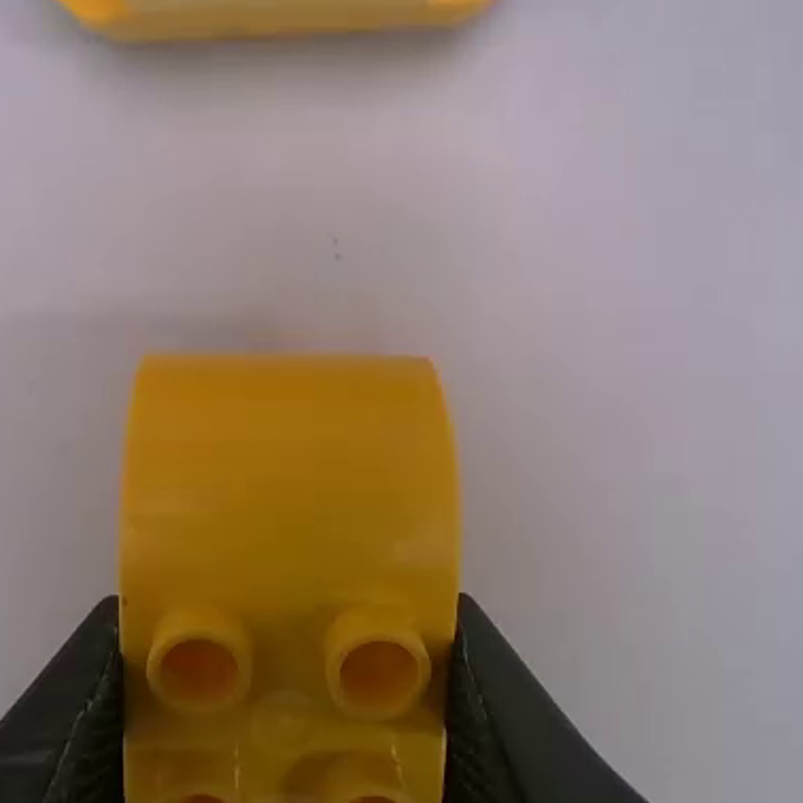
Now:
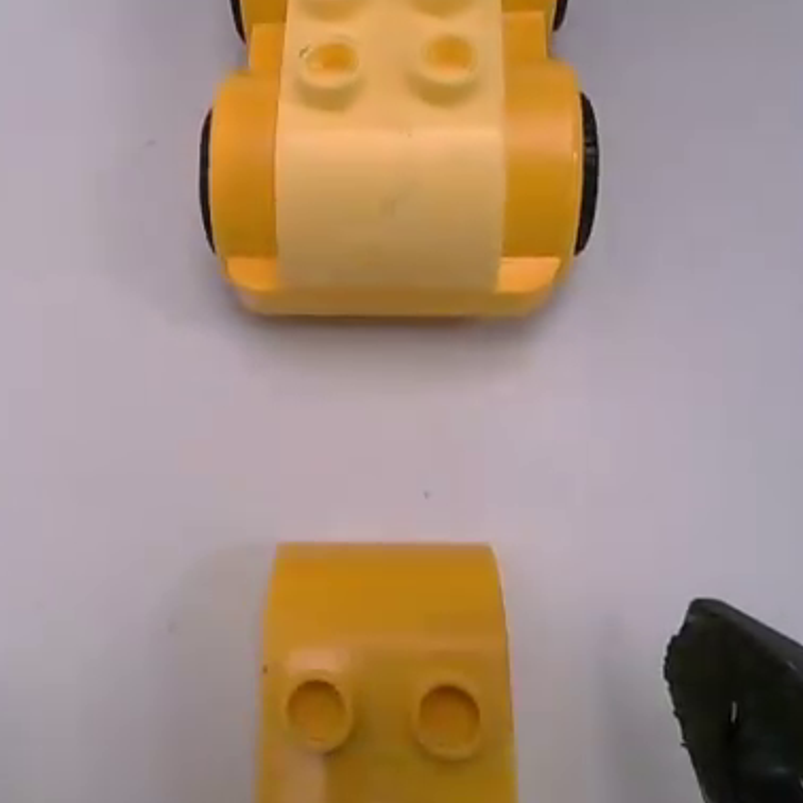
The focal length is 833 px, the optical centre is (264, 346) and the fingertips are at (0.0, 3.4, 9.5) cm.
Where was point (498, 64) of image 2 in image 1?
out of view
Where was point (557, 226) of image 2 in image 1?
out of view
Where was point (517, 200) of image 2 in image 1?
out of view
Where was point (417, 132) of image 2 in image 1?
out of view
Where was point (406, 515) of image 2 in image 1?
[317, 283]
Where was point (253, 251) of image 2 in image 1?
out of view
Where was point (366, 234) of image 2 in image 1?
out of view
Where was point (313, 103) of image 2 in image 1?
out of view
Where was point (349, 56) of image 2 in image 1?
out of view
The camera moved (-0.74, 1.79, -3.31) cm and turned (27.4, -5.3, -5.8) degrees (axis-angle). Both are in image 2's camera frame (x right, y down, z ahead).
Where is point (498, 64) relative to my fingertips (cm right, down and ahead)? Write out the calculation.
Match in image 1: out of view, so can't triangulate
Depth ≈ 11.8 cm
Right of the camera = (x - centre x) × depth / focal length = (498 - 264) × 11.8 / 833 = 3.3 cm
Down from the camera = (y - centre y) × depth / focal length = (64 - 346) × 11.8 / 833 = -4.0 cm
Offset = (right, down, depth) - fingertips = (3.3, -4.0, 11.8) - (0.0, 3.4, 9.5) = (3.3, -7.4, 2.3) cm
Is that point where the fingertips would close? no
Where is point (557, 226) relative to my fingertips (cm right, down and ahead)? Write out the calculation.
Match in image 1: out of view, so can't triangulate
Depth ≈ 12.2 cm
Right of the camera = (x - centre x) × depth / focal length = (557 - 264) × 12.2 / 833 = 4.3 cm
Down from the camera = (y - centre y) × depth / focal length = (226 - 346) × 12.2 / 833 = -1.8 cm
Offset = (right, down, depth) - fingertips = (4.3, -1.8, 12.2) - (0.0, 3.4, 9.5) = (4.3, -5.2, 2.7) cm
Is that point where the fingertips would close? no
